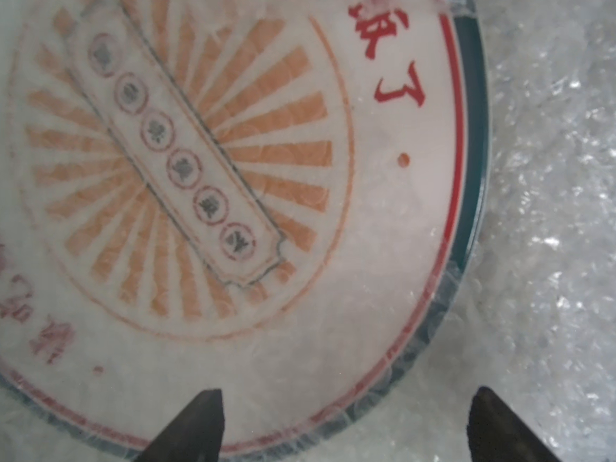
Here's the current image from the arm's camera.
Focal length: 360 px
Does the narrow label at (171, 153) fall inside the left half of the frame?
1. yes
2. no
1. yes

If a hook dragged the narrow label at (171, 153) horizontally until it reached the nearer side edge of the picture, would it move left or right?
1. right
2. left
2. left

